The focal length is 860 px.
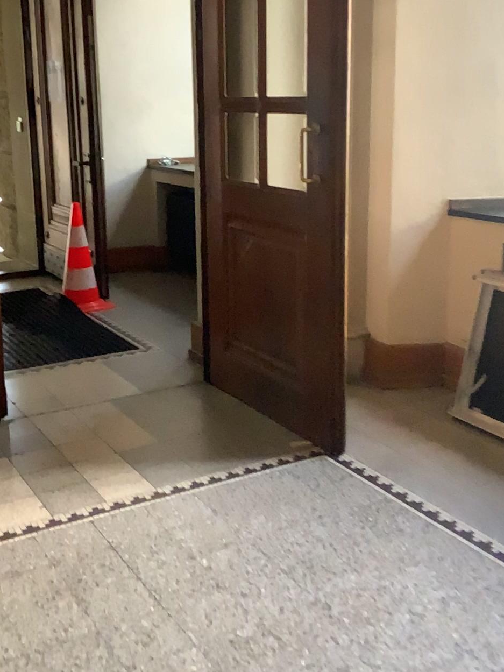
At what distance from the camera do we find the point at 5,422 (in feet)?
12.7

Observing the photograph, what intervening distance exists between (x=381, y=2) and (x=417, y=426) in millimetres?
1987

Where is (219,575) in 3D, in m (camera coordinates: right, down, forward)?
(-0.10, 0.73, 2.68)

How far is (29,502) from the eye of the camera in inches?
123

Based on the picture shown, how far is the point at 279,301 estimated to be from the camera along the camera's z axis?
378 cm

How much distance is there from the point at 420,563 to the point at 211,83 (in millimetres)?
2475

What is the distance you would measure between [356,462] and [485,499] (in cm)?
53

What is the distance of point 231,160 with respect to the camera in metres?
4.13

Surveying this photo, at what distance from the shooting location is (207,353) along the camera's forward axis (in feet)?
14.3

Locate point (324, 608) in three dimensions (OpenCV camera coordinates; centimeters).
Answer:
(20, 77, 252)

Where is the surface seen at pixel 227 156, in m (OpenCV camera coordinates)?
(-0.12, -0.88, 4.14)

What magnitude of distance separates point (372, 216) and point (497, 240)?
2.13 ft

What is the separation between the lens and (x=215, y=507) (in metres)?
3.11

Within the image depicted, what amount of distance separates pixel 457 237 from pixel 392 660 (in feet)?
7.65

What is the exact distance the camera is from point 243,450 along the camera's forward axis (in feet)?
11.8

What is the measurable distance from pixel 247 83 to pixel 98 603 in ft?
8.13

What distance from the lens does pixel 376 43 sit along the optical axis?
405 cm

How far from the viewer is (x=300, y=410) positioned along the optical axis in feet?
12.2
